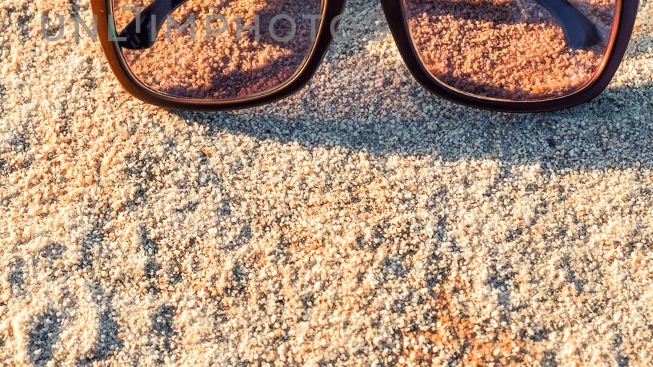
[request] Find the depth of the tinted lens located at <511, 10>. Measure in centimetres. A rough figure will do.
[reply] 33 cm.
[request] What distance is the sunglasses left lens located at <216, 10> from the camera at, in centimetres? A rough figure will do.
[reply] 33 cm.
